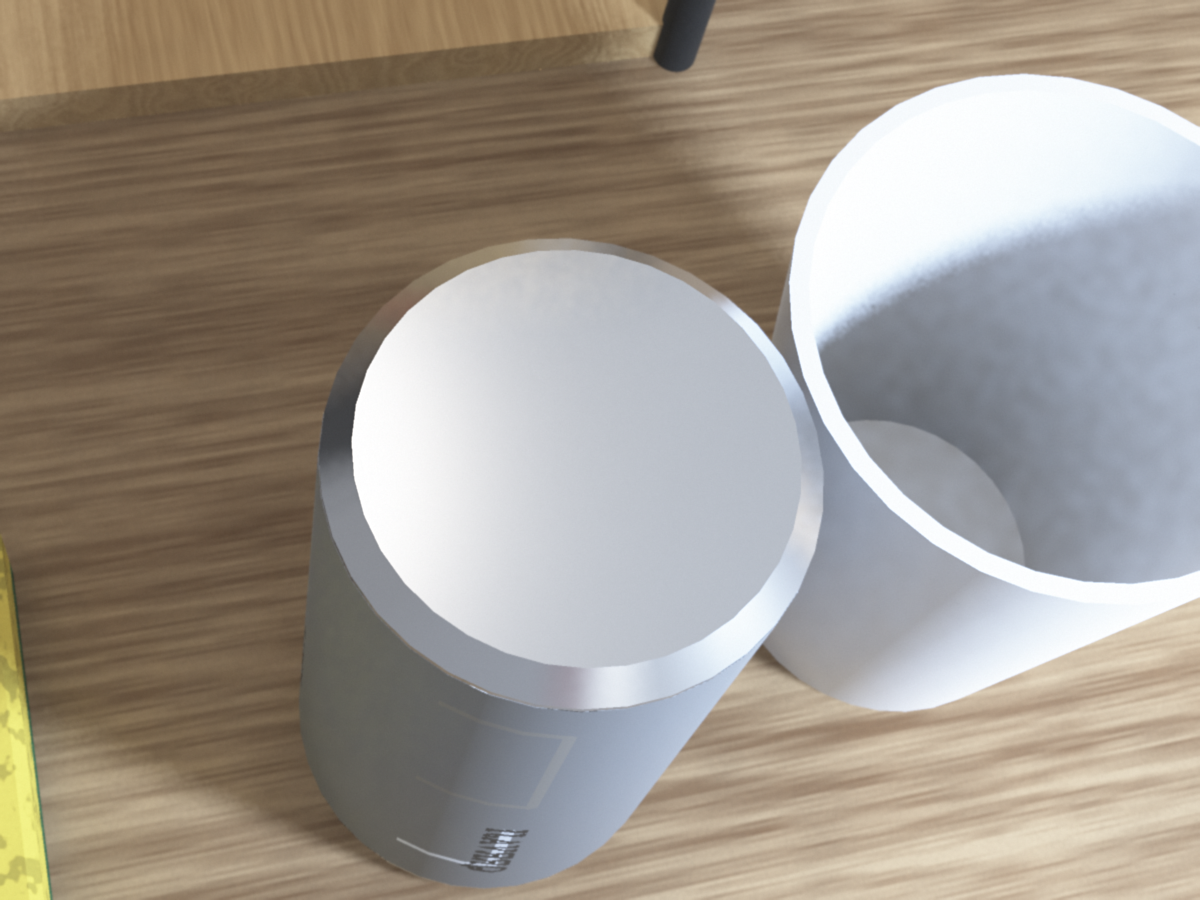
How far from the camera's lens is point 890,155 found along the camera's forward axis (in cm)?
31.2

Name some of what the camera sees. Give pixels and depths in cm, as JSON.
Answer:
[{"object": "can", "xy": [541, 551], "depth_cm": 24.6}]

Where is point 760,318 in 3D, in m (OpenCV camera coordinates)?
(0.033, -0.027, 0.405)

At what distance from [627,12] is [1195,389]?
149 mm

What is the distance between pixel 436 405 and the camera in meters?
0.25

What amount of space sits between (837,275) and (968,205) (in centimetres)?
2.5

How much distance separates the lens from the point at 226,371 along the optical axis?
0.38 meters

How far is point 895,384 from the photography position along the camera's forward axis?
15.13 inches

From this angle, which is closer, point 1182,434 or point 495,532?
point 495,532

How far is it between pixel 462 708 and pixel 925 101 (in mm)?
124

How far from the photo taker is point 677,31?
0.41 m

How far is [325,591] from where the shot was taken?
266 mm

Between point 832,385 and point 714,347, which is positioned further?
point 832,385

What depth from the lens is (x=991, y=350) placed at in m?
0.37

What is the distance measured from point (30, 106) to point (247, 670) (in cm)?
12.1

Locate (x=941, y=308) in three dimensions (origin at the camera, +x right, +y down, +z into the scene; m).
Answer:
(0.063, -0.026, 0.363)

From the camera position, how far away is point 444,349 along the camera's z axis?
255 mm

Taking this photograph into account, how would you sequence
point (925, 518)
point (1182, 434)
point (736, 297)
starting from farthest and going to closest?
point (736, 297) > point (1182, 434) > point (925, 518)
